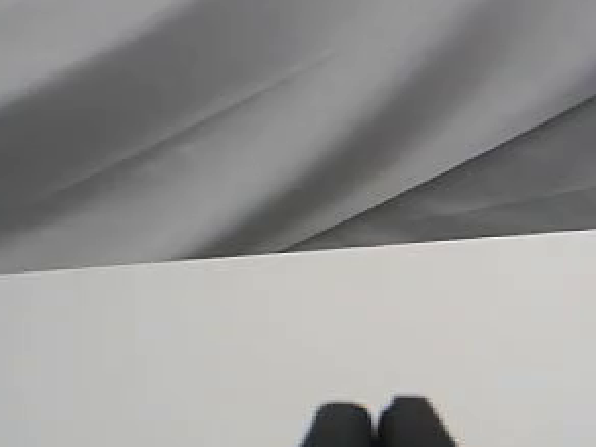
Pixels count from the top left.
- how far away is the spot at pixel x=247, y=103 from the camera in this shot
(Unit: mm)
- Looks like 1137 mm.
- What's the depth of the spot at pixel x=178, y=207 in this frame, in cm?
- Roughly 119.0 cm from the viewpoint.
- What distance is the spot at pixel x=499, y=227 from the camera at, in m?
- Its depth is about 1.181 m.
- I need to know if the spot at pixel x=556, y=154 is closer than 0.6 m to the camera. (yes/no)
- no
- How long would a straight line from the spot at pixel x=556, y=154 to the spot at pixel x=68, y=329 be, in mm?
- 690 mm or so.
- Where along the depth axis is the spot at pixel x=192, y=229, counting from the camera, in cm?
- Roughly 119.5 cm.
